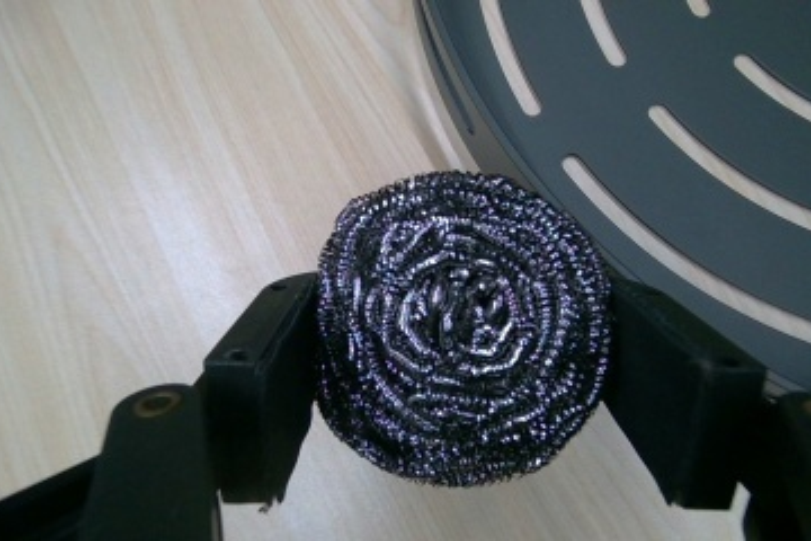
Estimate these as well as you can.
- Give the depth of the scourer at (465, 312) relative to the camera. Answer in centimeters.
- 8 cm
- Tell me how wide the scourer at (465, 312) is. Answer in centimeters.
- 5 cm
